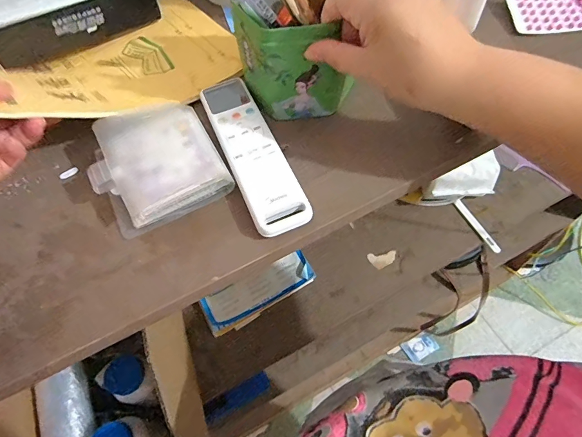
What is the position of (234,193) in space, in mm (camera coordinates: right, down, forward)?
(-48, -21, 319)

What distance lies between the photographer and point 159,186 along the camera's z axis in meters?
0.303

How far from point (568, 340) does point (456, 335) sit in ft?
1.321

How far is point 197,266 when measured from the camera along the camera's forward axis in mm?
289

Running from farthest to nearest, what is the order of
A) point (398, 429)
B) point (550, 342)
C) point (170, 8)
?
point (550, 342) > point (170, 8) > point (398, 429)

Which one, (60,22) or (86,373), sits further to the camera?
(86,373)

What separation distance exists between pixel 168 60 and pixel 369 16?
246 mm

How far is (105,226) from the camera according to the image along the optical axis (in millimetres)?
313

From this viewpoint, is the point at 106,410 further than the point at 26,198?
Yes

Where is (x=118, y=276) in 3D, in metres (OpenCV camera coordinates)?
(-0.133, 0.044, 0.291)

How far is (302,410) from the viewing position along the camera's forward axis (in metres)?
1.302

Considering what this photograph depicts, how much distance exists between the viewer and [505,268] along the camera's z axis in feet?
4.569

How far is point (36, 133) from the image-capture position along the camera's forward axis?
29.3 cm

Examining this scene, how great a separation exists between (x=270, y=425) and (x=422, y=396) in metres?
1.153

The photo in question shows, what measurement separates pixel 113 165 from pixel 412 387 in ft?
0.963

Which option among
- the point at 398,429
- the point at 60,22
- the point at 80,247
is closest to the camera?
the point at 398,429

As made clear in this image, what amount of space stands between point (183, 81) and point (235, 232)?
0.184 metres

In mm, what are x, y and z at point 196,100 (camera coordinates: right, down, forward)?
(-91, -114, 364)

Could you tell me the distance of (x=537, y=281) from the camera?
4.743 ft

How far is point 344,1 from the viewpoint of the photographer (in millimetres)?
253

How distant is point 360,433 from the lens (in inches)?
10.71

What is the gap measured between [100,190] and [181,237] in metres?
0.075
